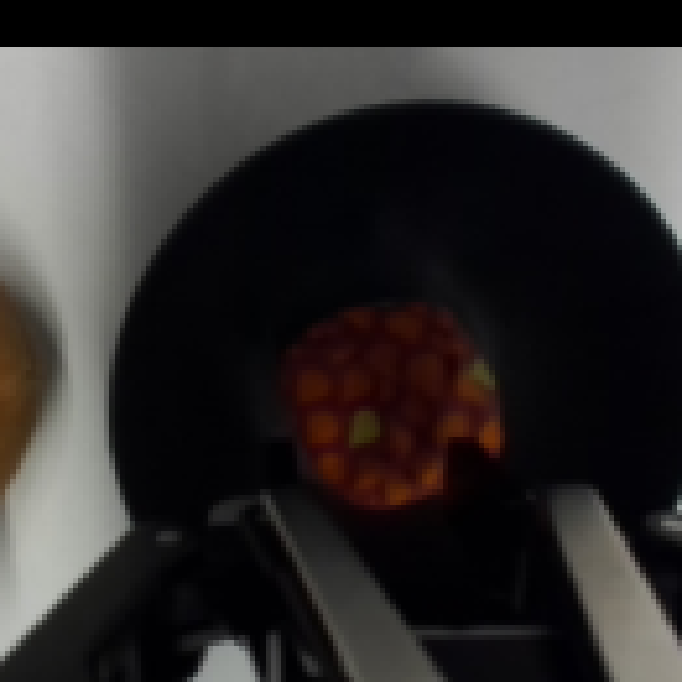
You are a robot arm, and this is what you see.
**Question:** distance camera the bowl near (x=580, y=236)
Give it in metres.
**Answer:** 0.206 m

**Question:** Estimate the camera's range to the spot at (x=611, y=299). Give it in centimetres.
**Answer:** 21.4 cm

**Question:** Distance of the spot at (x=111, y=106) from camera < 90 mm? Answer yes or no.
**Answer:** No

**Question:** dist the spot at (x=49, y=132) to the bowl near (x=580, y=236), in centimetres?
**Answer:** 17.4 cm

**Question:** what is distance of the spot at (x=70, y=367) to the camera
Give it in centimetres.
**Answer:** 21.9 cm

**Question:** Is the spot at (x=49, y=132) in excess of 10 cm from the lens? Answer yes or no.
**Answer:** Yes

